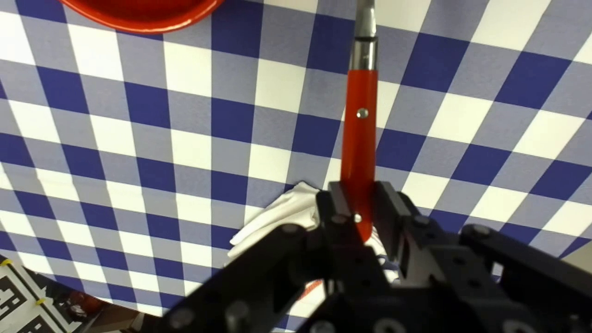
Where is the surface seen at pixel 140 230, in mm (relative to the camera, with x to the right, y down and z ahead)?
(-200, 83, 439)

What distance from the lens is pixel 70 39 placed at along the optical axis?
291 millimetres

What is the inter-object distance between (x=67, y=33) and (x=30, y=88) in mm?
80

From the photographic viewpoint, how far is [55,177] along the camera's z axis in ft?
1.295

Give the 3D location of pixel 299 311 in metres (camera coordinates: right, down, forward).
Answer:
(0.006, 0.221, 0.515)

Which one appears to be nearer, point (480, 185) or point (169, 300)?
point (480, 185)

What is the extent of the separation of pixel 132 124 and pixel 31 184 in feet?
0.585

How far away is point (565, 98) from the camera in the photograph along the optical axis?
28.4 cm

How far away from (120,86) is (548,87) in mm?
372

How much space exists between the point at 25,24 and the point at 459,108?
379 mm

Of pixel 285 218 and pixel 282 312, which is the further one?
pixel 285 218

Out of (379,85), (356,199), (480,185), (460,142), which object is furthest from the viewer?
(480,185)

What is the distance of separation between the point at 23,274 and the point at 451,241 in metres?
1.957

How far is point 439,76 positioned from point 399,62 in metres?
0.037

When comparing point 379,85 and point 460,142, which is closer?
point 379,85

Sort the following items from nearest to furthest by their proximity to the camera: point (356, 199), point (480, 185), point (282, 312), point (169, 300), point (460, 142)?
point (282, 312) → point (356, 199) → point (460, 142) → point (480, 185) → point (169, 300)

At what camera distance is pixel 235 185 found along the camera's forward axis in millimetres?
375

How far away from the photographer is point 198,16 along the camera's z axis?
0.215 meters

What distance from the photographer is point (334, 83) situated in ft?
0.964

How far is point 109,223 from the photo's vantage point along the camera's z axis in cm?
43.6

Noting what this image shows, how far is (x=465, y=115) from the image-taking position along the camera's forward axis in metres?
0.301

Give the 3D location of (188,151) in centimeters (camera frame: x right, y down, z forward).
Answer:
(-11.1, -1.5, 35.4)

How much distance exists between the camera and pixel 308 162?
0.348 metres
